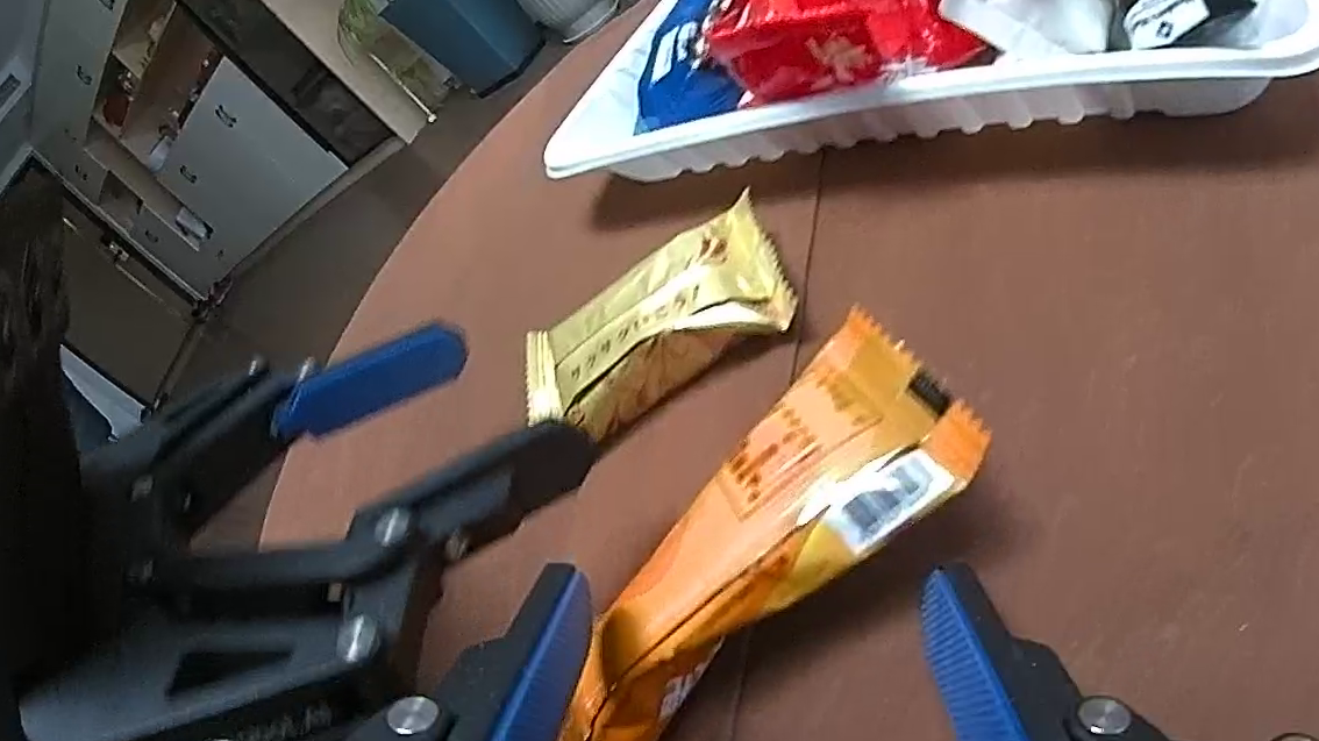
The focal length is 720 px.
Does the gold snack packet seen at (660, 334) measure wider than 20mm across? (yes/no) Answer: Yes
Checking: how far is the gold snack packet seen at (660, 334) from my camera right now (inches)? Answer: 7.2in
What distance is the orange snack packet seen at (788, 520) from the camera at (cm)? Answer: 12.5cm
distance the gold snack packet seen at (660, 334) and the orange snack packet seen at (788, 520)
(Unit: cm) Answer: 7.6cm
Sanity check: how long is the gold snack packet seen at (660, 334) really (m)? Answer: 0.087m
